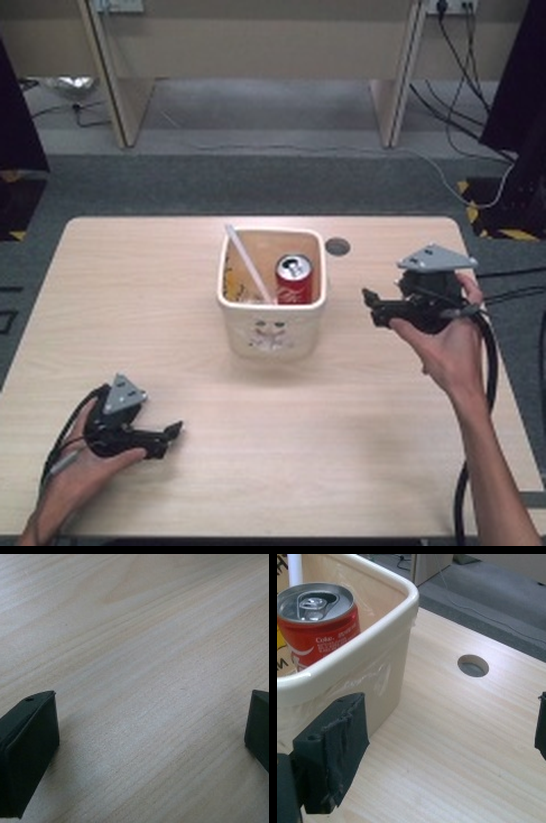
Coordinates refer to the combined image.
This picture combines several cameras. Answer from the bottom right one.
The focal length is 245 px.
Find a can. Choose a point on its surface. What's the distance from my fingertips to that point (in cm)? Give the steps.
Where the fingertips would meet: at (448, 702), depth ≈ 11.2 cm
Can: at (319, 623), depth ≈ 16.0 cm
Forward = object depth − fingertip depth = 16.0 − 11.2 = 4.8 cm
Right of the fingertips ≈ -8.1 cm
Down from the fingertips ≈ -4.9 cm
Straight-line distance = √(forward² + right² + down²) = √(4.8² + (-8.1)² + (-4.9)²) = 10.6 cm
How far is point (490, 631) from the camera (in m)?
1.563
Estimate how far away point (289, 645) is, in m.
0.174
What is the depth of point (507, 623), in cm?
165.0
